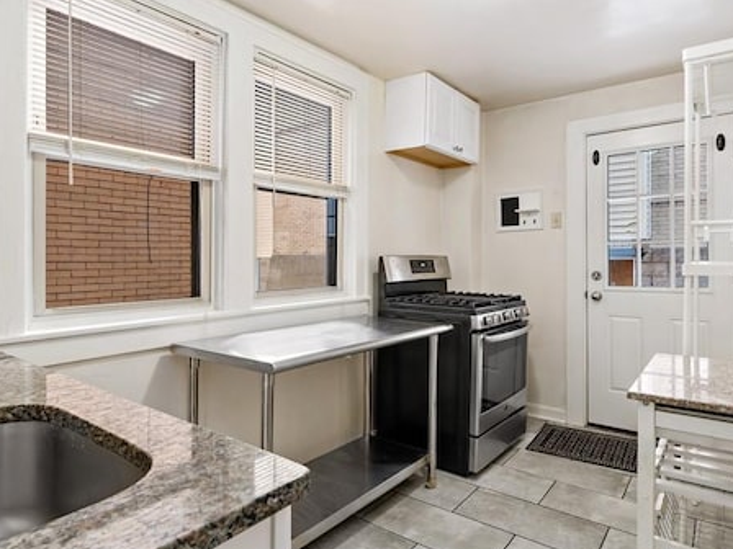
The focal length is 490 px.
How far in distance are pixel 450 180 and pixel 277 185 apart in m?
1.75

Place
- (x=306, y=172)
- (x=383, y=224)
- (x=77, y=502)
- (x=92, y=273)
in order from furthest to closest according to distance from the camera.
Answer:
(x=383, y=224)
(x=306, y=172)
(x=92, y=273)
(x=77, y=502)

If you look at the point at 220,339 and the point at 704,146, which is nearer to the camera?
the point at 220,339

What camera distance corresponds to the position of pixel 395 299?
3236 millimetres

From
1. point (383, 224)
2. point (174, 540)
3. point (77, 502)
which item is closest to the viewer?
point (174, 540)

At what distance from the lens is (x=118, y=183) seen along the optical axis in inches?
79.3

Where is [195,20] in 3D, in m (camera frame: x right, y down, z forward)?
(-0.76, -1.13, 2.17)

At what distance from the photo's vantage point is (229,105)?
2.30 meters

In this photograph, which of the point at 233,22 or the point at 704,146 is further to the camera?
the point at 704,146

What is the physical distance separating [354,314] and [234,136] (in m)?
1.32

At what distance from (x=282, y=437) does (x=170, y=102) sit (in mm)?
1726

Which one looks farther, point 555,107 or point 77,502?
point 555,107

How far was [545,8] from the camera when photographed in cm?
235

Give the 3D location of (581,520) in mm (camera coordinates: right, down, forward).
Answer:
(993, 1136, 2309)

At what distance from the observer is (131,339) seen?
1955 mm

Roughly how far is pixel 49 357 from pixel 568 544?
218 centimetres

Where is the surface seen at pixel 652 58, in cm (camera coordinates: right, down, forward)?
(171, -130, 296)

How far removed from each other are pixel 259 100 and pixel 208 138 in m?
0.40

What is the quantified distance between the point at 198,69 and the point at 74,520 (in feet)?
7.00

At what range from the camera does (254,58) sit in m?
2.45

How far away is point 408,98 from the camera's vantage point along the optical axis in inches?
125

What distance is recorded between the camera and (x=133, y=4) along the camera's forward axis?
1988mm

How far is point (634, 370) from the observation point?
3376mm
